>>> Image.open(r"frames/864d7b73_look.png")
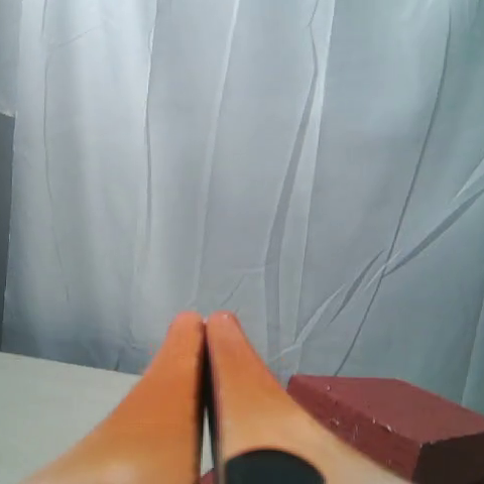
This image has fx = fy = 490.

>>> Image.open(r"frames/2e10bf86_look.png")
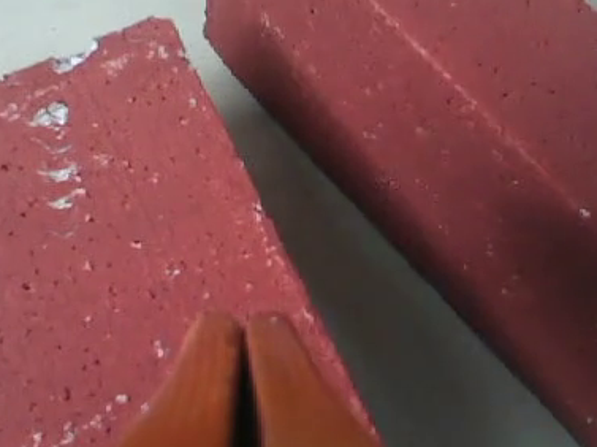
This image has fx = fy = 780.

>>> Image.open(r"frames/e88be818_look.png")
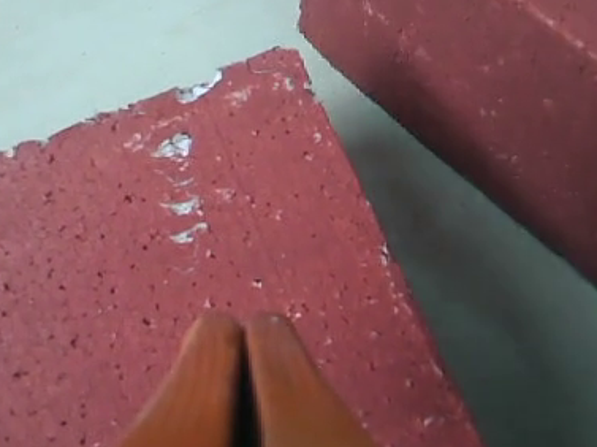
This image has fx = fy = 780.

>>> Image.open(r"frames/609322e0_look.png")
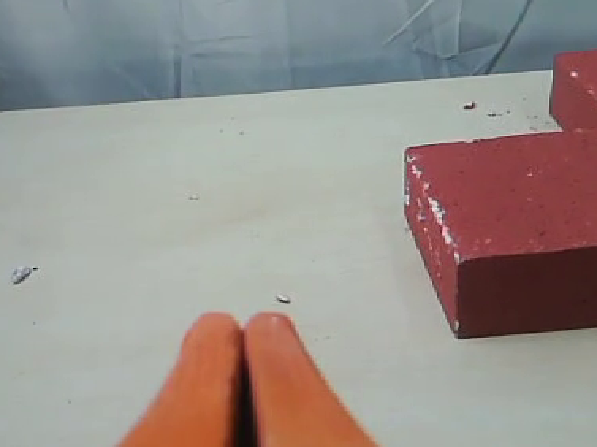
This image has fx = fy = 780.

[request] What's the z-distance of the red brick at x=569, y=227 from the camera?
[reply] approximately 38.8 cm
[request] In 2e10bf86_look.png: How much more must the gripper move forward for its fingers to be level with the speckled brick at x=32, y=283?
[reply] approximately 8.4 cm
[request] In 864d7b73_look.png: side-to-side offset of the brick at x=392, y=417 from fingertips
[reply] 15.3 cm to the right
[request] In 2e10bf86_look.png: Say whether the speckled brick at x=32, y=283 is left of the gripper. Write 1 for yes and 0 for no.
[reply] 1
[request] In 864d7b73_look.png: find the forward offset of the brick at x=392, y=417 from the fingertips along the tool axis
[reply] approximately 21.8 cm
